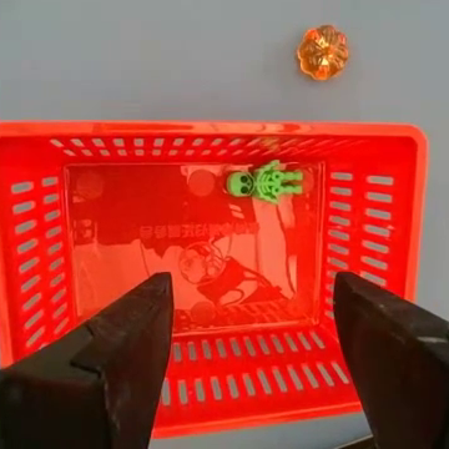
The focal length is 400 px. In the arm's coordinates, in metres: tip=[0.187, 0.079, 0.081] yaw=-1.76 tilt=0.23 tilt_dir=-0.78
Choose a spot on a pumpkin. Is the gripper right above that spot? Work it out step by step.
Pumpkin: at (321, 54)
Spot straight below the gripper: (218, 230)
Error right in the picture ≈ 0.048 m
Error up in the picture ≈ 0.083 m
Picture right, in the arm's axes = (cos(yaw), sin(yaw)) = (cos(-1.76), sin(-1.76)) = (-0.188, -0.982)
Picture up, in the arm's axes = (-sin(yaw), cos(yaw)) = (0.982, -0.188)
Move = error right × picture right + error up × picture up = 0.048 × (-0.188, -0.982) + 0.083 × (0.982, -0.188) = (0.072, -0.063) m
Target = tip + move = (0.187, 0.079) + (0.072, -0.063) = (0.259, 0.016) m
Distance to move = √(0.072² + (-0.063)²) = 0.096 m
Lined up (within 0.02 m)? 0.096 ≥ 0.02, so no
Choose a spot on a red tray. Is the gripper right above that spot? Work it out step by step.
Red tray: at (23, 237)
Spot straight below the gripper: (218, 230)
Error right in the picture ≈ -0.074 m
Error up in the picture ≈ 0.008 m
Picture right, in the arm's axes = (cos(yaw), sin(yaw)) = (cos(-1.76), sin(-1.76)) = (-0.188, -0.982)
Picture up, in the arm's axes = (-sin(yaw), cos(yaw)) = (0.982, -0.188)
Move = error right × picture right + error up × picture up = -0.074 × (-0.188, -0.982) + 0.008 × (0.982, -0.188) = (0.022, 0.071) m
Target = tip + move = (0.187, 0.079) + (0.022, 0.071) = (0.209, 0.150) m
Distance to move = √(0.022² + 0.071²) = 0.074 m
Lined up (within 0.02 m)? 0.074 ≥ 0.02, so no
